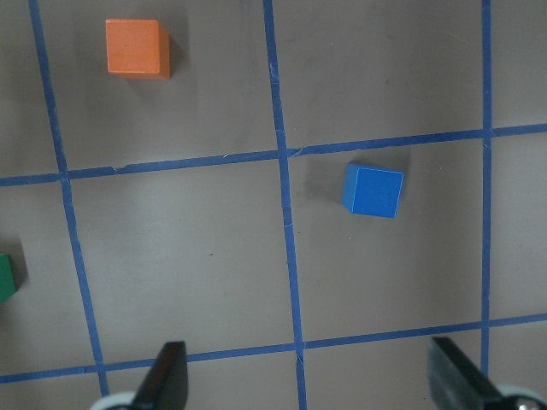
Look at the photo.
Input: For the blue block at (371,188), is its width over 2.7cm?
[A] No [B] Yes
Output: B
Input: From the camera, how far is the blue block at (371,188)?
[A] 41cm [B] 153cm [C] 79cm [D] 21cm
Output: A
